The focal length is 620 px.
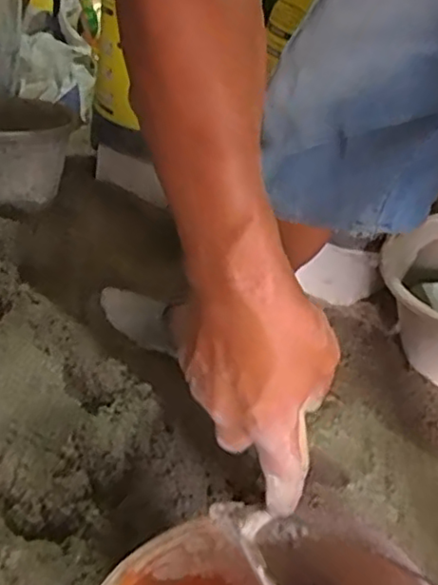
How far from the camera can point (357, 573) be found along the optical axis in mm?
451

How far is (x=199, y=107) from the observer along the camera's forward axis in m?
0.321

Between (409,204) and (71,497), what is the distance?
452mm

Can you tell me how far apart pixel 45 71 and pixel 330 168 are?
3.781ft

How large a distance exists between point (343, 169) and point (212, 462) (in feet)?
1.185

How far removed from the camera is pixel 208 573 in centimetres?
51.1

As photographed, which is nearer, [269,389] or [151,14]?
[151,14]

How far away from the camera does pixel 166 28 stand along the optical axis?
30.4 centimetres

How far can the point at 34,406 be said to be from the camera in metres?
0.760

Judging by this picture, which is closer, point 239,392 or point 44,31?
point 239,392

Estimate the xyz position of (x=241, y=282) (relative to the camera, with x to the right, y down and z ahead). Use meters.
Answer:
(0.010, -0.007, 0.341)

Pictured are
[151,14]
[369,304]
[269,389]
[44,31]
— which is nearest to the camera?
[151,14]

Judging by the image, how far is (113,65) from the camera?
3.623 ft

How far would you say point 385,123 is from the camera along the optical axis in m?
0.544

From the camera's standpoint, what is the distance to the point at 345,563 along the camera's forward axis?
1.510 ft

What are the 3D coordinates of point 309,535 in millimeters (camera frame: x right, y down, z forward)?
(60, 169, 480)

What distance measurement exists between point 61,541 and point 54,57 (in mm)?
1258

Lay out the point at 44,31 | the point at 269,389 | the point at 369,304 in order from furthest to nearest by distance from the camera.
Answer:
the point at 44,31
the point at 369,304
the point at 269,389

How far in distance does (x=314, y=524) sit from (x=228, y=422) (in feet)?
0.498

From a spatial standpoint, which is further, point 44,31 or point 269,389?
point 44,31

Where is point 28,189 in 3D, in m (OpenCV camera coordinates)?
(-0.346, -0.188, 1.076)

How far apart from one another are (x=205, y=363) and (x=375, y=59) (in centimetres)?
30.3

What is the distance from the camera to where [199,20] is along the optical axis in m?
0.308
